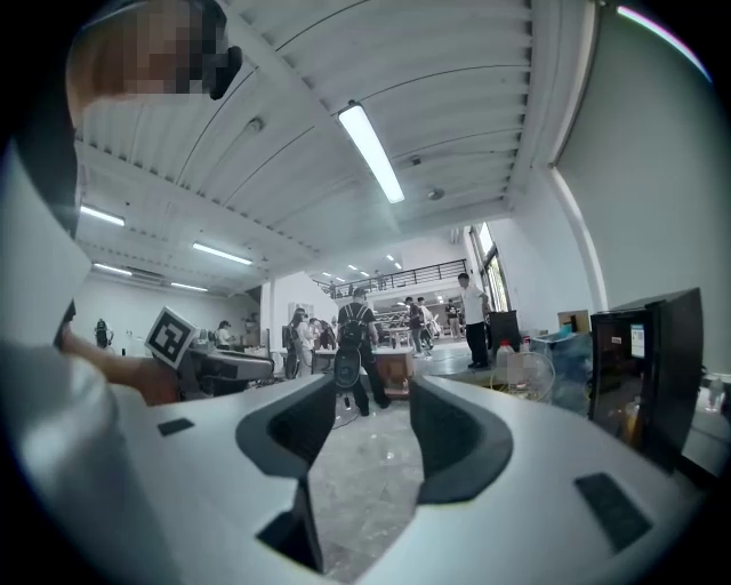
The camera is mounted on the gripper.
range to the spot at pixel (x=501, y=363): 195.2 cm
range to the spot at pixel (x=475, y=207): 250.2 cm
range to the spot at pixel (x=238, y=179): 160.3 cm
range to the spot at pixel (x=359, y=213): 263.8 cm
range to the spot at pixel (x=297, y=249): 337.0 cm
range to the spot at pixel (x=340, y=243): 357.8 cm
